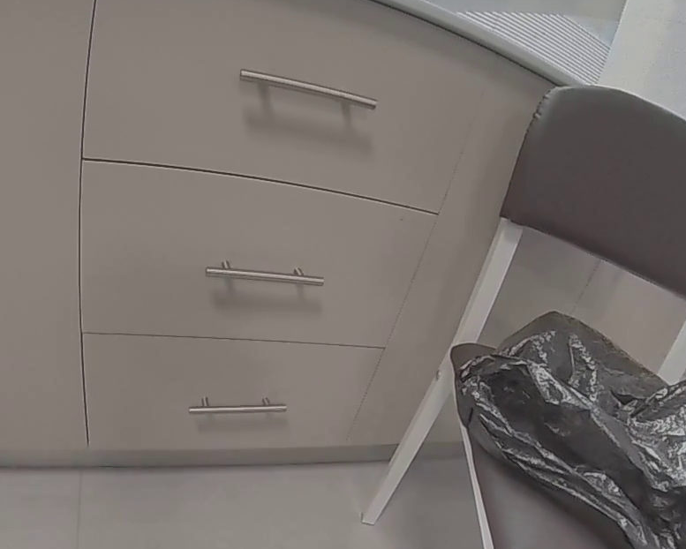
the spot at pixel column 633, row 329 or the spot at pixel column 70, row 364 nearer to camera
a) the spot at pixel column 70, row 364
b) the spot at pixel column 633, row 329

a

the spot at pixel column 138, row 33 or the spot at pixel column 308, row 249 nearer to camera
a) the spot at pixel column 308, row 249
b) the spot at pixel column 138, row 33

b

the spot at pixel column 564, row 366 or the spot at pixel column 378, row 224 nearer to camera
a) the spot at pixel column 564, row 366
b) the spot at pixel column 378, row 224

a

